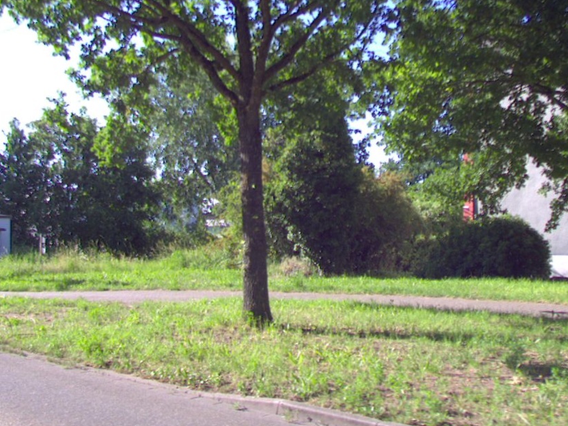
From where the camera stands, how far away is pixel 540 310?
11.7m

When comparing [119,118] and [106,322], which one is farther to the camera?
[119,118]

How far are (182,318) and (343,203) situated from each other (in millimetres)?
12116

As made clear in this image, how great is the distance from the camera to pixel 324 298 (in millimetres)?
13303

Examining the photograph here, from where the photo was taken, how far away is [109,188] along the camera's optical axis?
139 ft

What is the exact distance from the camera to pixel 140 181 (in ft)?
146

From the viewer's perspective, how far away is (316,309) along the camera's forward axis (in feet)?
39.5

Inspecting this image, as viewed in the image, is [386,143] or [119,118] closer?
[119,118]

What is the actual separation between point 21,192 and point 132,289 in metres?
24.9

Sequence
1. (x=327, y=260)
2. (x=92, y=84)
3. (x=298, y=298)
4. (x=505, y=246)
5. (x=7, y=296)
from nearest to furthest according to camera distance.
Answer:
(x=92, y=84) → (x=298, y=298) → (x=7, y=296) → (x=505, y=246) → (x=327, y=260)

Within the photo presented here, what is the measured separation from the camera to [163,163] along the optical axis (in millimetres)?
48619

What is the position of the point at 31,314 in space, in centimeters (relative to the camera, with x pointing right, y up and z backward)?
(-465, -180, -1259)

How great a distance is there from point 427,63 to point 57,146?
1327 inches

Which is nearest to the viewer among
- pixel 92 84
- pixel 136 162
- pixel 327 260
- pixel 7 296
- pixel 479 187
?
pixel 92 84

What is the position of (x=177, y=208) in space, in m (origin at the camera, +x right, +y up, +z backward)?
(-7.75, 0.34, -50.00)

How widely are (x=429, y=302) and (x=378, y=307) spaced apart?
149cm

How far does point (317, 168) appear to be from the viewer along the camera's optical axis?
21.7 meters

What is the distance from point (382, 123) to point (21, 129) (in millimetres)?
32118

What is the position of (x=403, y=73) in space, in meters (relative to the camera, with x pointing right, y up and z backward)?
(2.55, 2.90, -14.86)

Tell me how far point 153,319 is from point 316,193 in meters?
11.1

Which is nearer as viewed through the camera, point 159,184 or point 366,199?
point 366,199

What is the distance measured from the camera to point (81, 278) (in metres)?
20.5

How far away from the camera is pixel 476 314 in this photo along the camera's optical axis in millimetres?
11173
